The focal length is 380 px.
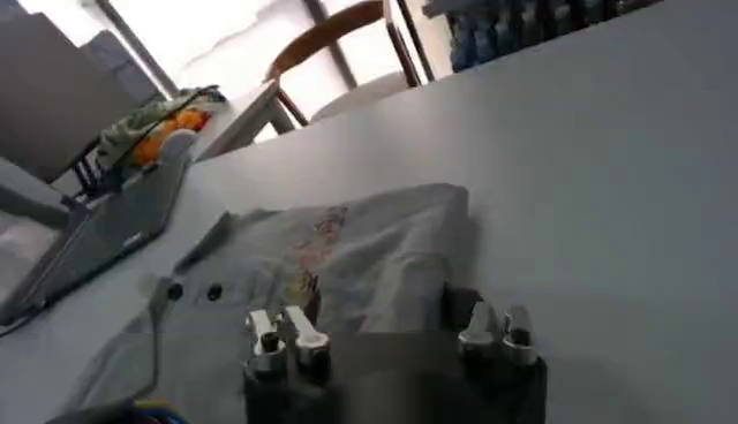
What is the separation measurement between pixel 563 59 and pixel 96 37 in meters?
2.87

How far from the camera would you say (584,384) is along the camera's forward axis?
16.2cm

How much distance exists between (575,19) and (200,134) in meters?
1.03

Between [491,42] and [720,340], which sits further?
[491,42]

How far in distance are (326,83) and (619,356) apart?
207.8cm

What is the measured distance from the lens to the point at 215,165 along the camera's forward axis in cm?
67.0

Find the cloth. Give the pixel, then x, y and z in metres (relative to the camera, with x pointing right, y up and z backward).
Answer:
[358, 259], at (-0.010, -0.027, -0.258)

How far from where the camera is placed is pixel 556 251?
0.707ft

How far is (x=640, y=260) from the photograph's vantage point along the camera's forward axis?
7.43 inches

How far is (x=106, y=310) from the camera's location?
44.1 centimetres

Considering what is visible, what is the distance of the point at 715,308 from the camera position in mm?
159

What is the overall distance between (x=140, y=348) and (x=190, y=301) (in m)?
0.05

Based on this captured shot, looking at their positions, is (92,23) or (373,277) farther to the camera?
(92,23)

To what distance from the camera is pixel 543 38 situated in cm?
105.0

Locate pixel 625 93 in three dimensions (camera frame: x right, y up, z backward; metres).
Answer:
(0.193, 0.096, -0.289)

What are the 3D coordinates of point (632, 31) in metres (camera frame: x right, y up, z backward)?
(0.240, 0.174, -0.350)

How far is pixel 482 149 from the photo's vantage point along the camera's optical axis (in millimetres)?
325

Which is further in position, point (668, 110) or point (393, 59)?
point (393, 59)
